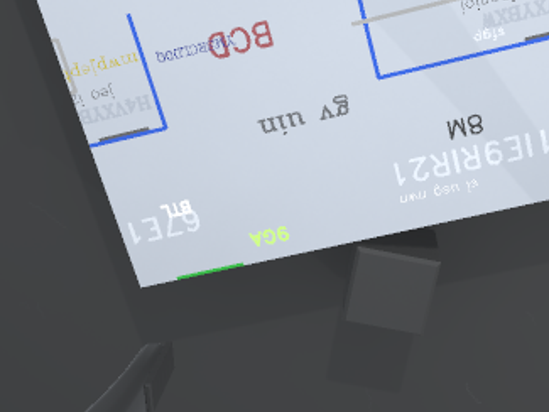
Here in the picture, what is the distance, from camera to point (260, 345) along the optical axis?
187 mm

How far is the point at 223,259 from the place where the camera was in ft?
0.523

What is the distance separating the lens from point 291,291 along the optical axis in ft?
0.590

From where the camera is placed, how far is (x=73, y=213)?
18.0cm

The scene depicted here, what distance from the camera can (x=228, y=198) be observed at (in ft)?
0.504

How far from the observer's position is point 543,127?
0.138 metres

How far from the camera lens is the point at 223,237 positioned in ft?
0.516

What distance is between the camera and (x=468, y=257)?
170mm
